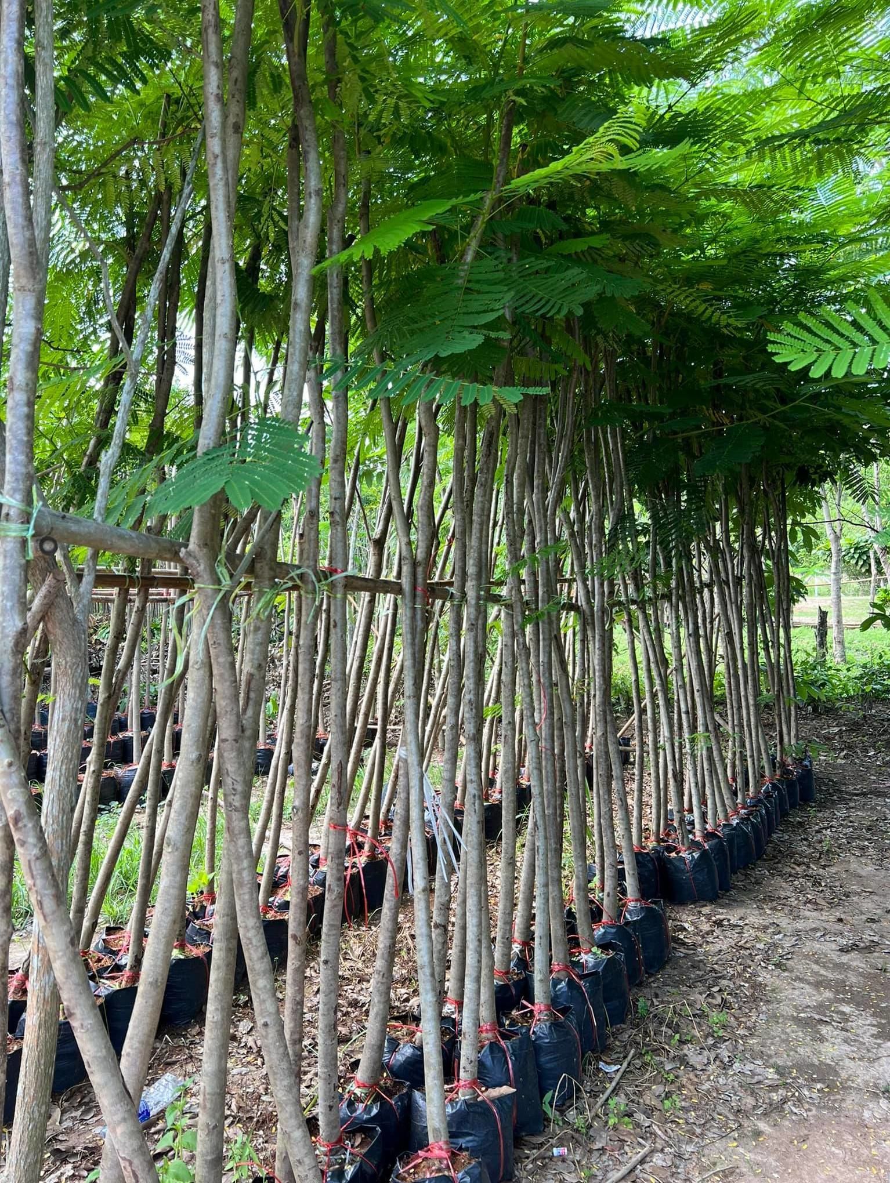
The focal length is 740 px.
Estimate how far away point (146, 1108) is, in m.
2.098
